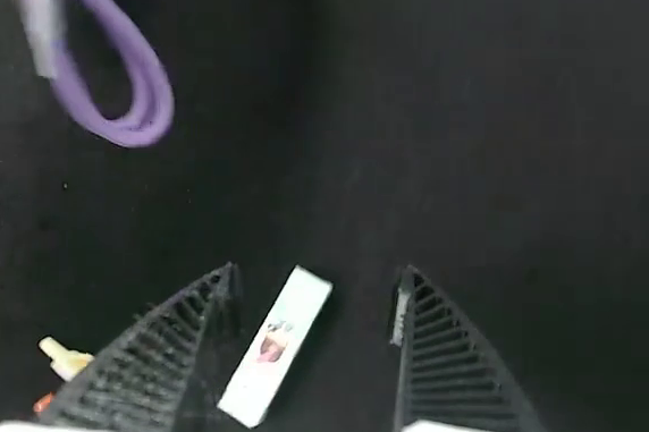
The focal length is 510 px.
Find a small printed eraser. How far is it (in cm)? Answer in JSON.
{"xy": [254, 384], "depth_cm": 19.2}
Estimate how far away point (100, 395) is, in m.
0.088
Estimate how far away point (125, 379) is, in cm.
9.3
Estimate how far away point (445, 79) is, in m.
0.235
